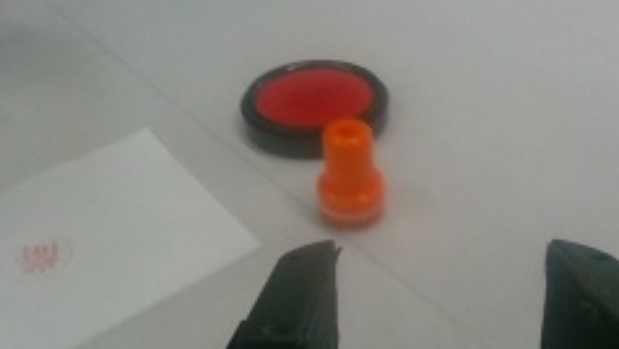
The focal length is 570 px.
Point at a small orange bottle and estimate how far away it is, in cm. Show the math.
Pixel: (352, 183)
Endpoints: (351, 121), (351, 225)
Size in pixels = 225 - 121 = 104 px
True size: about 3.9 cm
Distance = focal length * true size / size in pixels = 570 * 3.9 / 104 = 21.4 cm
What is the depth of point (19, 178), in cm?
24.5
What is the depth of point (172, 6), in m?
0.372
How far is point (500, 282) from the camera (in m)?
0.199
